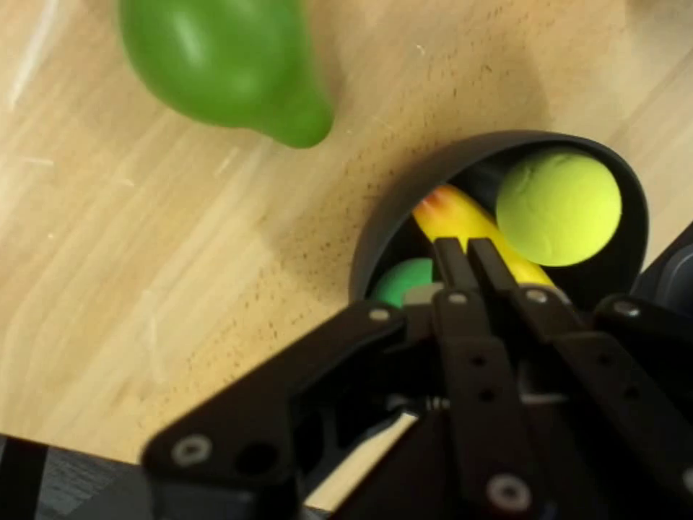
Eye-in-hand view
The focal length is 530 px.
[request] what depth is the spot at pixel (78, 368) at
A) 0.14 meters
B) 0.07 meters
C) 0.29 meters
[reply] C)
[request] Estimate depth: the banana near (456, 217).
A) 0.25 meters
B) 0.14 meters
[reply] A)
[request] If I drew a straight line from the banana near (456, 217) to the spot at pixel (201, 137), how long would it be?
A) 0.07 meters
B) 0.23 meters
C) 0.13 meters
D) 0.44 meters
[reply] C)
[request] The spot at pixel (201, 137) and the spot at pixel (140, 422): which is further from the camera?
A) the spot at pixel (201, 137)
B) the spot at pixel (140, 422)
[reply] B)
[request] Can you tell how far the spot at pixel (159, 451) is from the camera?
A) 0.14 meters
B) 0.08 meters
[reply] B)
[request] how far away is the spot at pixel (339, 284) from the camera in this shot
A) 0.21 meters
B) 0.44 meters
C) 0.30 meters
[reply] C)
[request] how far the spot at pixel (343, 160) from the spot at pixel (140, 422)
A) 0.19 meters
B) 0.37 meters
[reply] A)
